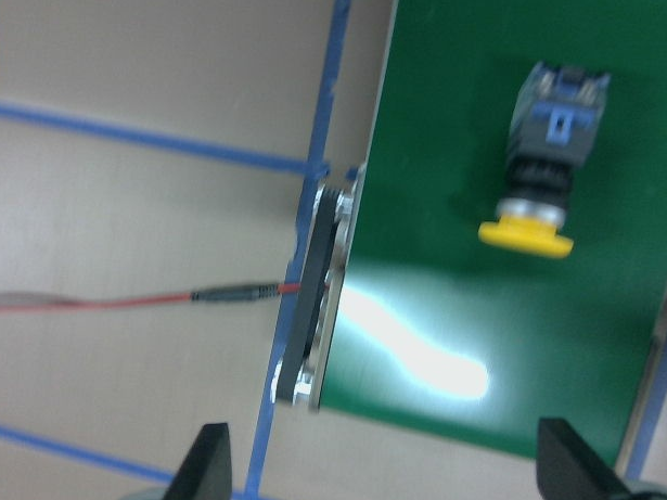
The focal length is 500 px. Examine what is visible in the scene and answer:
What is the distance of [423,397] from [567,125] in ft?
0.479

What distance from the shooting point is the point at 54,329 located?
36.3cm

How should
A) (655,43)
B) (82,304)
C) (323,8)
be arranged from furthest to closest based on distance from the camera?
(82,304) > (323,8) > (655,43)

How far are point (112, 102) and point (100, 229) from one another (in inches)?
3.41

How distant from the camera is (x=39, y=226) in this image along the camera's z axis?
35.7 cm

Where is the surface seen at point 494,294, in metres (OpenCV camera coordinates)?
(0.079, 0.022, 0.246)

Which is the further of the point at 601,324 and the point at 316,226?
the point at 316,226

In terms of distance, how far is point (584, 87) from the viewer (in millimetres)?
214

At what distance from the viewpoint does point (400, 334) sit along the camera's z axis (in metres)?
0.255

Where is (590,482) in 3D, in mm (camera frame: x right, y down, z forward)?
(58, 52, 112)

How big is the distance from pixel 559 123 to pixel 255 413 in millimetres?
262

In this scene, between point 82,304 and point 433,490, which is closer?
point 433,490

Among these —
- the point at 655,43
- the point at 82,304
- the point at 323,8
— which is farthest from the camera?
the point at 82,304

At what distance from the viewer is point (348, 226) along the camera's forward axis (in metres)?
0.262

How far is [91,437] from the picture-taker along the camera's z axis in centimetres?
36.8

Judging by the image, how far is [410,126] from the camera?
243mm

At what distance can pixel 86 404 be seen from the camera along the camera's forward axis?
366mm

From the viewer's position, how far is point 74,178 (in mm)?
350

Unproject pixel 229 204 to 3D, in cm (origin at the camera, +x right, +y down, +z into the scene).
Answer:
(-6.9, -3.0, 33.6)

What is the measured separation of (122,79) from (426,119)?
21.5 centimetres

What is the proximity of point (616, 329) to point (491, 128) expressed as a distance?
0.371ft

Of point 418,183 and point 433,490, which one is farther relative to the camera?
point 433,490

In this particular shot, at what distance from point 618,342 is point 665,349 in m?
0.094
